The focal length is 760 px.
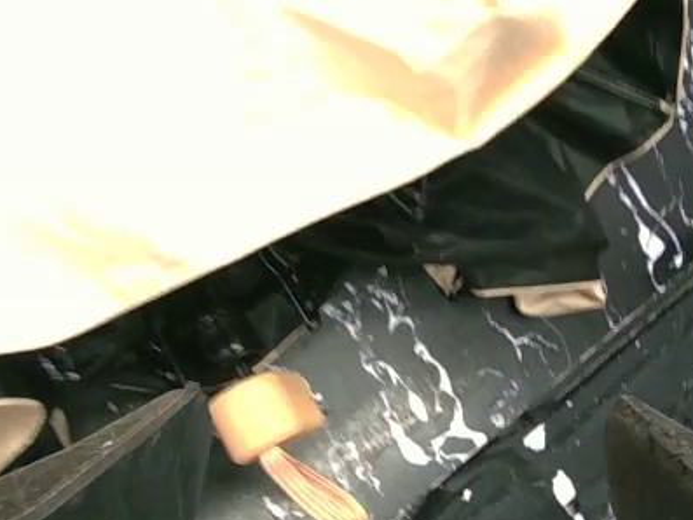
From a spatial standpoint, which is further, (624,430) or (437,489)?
(437,489)

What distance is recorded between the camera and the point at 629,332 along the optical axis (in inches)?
15.35

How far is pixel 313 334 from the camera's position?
0.344 metres

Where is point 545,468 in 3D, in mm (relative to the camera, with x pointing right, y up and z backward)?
(99, -104, -363)

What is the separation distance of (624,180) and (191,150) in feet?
0.905

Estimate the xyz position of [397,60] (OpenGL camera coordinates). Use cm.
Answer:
(1.5, 5.7, -21.9)

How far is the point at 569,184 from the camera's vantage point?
372 mm

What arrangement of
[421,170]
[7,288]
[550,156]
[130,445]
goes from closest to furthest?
[130,445] < [7,288] < [421,170] < [550,156]

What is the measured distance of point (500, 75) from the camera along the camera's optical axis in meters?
0.233

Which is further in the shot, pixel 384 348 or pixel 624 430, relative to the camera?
pixel 384 348

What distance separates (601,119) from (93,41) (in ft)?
0.913

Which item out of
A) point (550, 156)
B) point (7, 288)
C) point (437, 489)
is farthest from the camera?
point (550, 156)

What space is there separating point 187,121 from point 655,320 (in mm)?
287

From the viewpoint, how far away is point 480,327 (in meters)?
0.367

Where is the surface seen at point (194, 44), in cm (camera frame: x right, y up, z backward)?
(-4.1, 5.8, -21.4)

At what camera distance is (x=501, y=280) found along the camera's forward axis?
0.348 meters

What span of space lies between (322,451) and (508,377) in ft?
0.329

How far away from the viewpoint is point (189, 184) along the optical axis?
209mm

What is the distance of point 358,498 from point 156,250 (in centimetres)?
18.1

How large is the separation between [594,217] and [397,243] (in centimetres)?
11.5

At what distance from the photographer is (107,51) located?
0.693 feet

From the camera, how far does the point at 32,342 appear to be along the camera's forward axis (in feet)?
0.658
